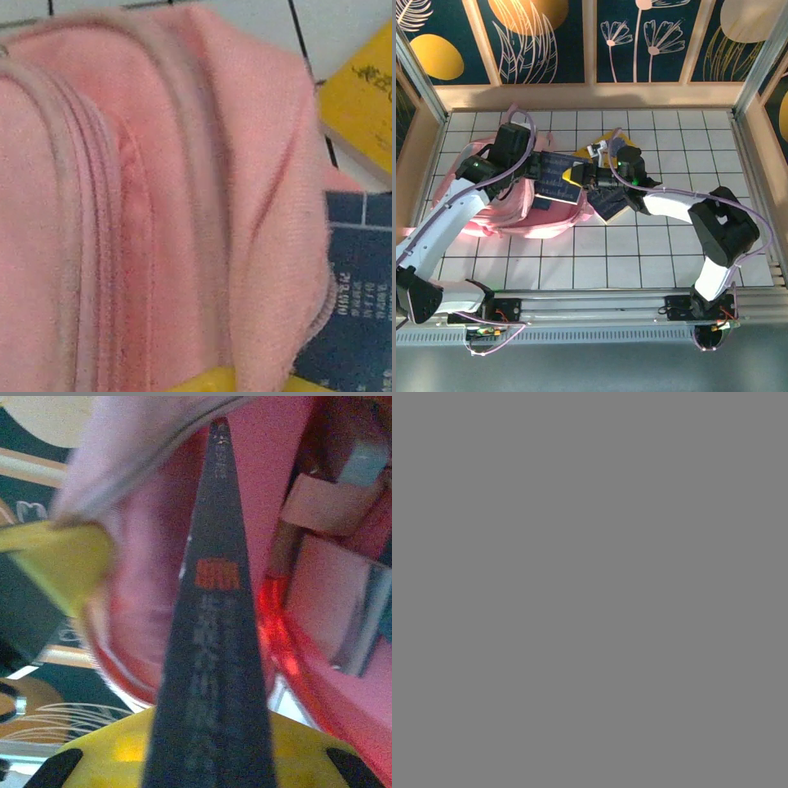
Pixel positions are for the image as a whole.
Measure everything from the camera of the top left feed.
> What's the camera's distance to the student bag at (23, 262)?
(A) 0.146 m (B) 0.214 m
(A) 0.146 m
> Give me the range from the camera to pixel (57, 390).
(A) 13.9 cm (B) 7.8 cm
(A) 13.9 cm
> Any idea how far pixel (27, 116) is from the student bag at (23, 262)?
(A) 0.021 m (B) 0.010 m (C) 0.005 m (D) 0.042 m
(D) 0.042 m
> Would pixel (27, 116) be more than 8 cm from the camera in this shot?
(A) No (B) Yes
(B) Yes
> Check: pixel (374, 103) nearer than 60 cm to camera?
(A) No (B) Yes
(B) Yes
